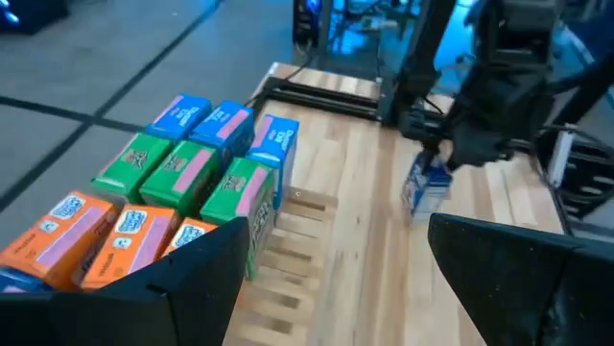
<question>Which side of the fingers is the boxes near column 192, row 183 on, and how far over?
[A] 0.120 m to the left
[B] 0.120 m to the right</question>
<answer>A</answer>
<question>Would the hand remain short of the boxes near column 192, row 183 following a 0.07 m forward move along its axis?
[A] Yes
[B] No</question>
<answer>A</answer>
